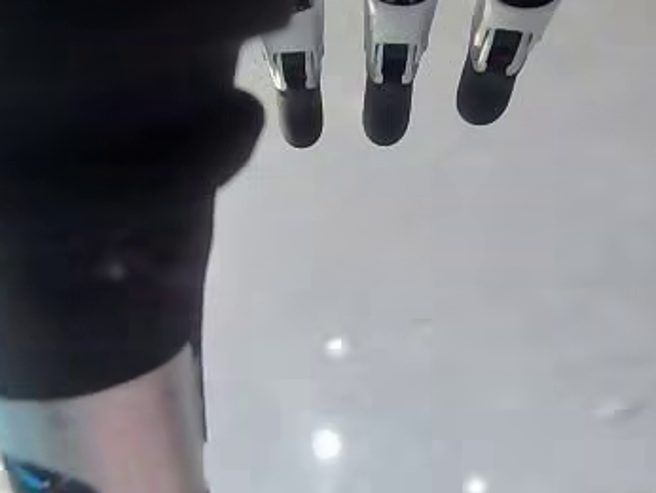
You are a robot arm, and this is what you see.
What's the camera depth reading for the spot at (190, 25)?
4.9cm
What's the camera depth reading for the spot at (91, 253)?
5.0cm
What's the camera depth reading for the spot at (203, 486)?
7.4cm
What's the camera depth reading for the spot at (145, 95)?
4.9cm
